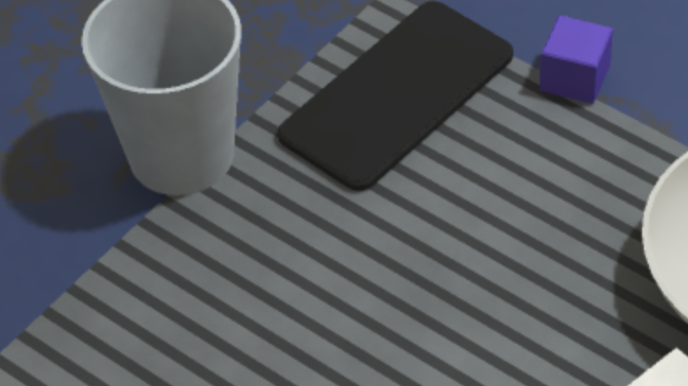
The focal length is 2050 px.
**Question:** camera to the surface at (214, 245) distance pls
[cm] Number only.
**Answer:** 116.0

**Question:** How far is the cup at pixel (168, 53) from me, looking through this camera? [cm] Number only.
**Answer:** 118.7

**Question:** Range to the phone at pixel (396, 96)? [cm] Number only.
**Answer:** 121.6

**Question:** How far away from the viewer does the surface at (127, 348) sit? [cm] Number only.
**Answer:** 111.8

